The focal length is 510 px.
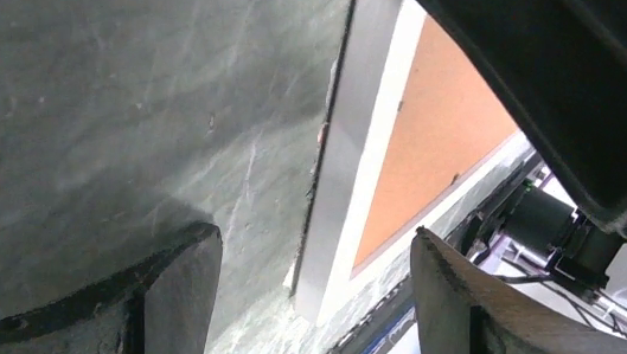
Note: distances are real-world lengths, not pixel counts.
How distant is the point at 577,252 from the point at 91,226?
486 millimetres

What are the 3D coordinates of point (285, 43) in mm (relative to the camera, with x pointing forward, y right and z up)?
(135, -7, 35)

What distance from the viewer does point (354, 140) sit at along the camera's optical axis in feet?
0.56

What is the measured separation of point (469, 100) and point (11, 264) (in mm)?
215

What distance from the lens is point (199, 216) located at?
145 millimetres

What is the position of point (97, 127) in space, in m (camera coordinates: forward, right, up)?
(0.104, -0.043, 0.010)

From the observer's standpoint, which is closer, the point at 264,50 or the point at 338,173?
the point at 264,50

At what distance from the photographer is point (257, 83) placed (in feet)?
0.44

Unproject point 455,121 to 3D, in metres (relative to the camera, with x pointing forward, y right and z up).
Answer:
(0.257, 0.072, 0.028)

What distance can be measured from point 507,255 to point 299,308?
16.48 inches

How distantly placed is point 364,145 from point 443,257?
0.211 feet

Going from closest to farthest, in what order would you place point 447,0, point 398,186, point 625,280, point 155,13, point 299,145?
point 155,13 → point 447,0 → point 299,145 → point 398,186 → point 625,280

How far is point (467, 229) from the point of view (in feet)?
1.55

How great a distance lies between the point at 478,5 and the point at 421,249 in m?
0.06

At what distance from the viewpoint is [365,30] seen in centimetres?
14.9

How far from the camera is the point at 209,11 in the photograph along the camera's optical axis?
11.0cm

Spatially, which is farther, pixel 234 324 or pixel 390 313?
pixel 390 313

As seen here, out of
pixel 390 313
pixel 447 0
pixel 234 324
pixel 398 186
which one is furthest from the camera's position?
pixel 390 313

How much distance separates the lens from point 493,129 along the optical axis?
1.075 ft

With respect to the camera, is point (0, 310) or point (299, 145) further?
point (299, 145)

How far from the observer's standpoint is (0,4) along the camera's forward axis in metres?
0.08

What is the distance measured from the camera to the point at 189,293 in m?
0.12

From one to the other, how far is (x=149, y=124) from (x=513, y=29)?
8.3 cm
